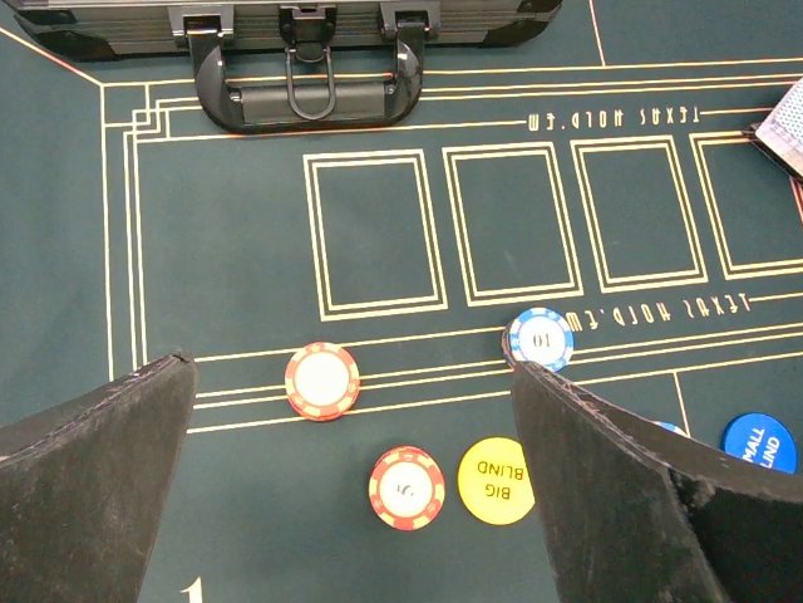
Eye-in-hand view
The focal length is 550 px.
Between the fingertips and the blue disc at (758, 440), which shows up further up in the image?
the fingertips
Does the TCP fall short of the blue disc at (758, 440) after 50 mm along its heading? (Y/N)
Y
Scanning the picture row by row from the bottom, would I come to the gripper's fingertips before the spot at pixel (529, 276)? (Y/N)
Y
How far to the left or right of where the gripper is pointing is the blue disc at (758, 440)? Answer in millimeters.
right 250
